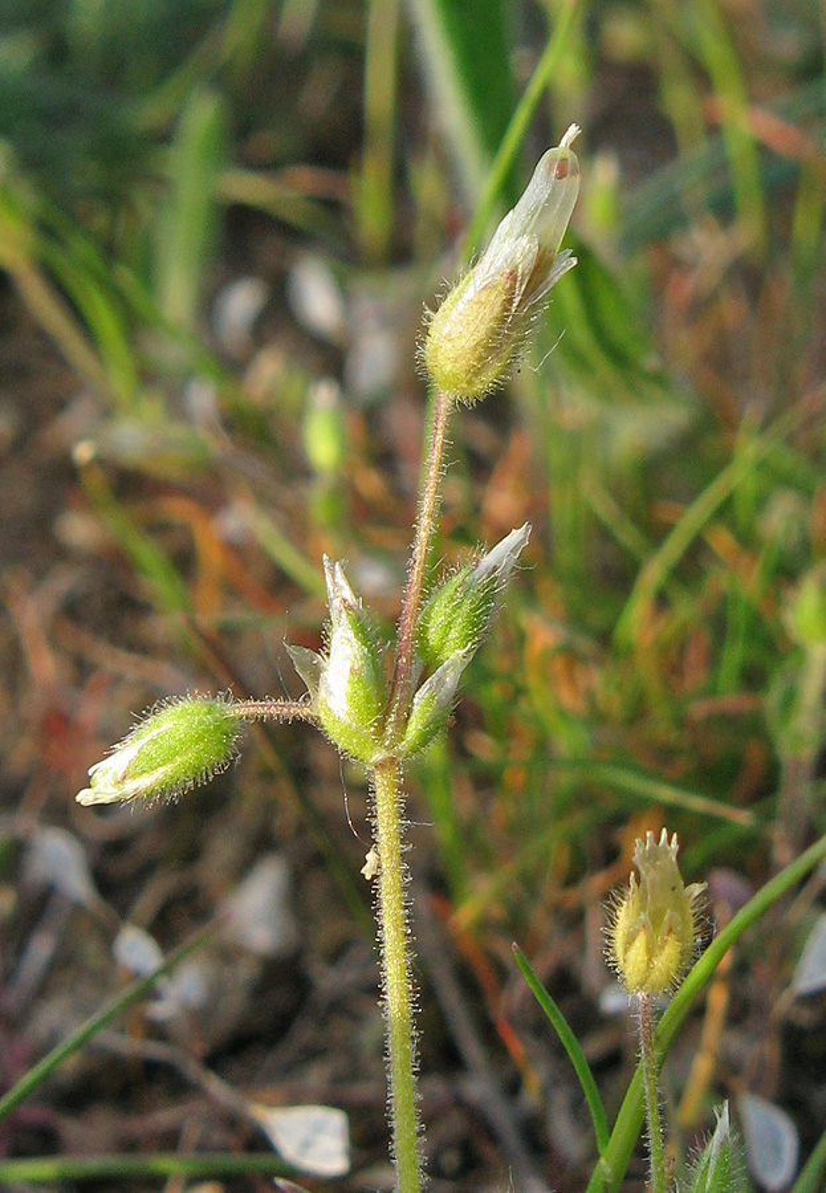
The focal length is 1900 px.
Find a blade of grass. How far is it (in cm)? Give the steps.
Position in the image: (191, 206)
Edges: (175, 322), (204, 92)
Span in pixels = √((204 − 175)² + (322 − 92)²) = 232 px
Physical span ≈ 1.0 cm
Depth = focal length × physical span / span in pixels = 1900 × 1.0 / 232 = 8.2 cm
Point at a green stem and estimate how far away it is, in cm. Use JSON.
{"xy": [418, 573], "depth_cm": 4.7}
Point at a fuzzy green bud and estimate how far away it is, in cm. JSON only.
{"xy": [505, 284], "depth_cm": 4.7}
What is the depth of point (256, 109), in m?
0.09
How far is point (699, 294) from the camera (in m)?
0.09
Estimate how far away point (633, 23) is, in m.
0.10
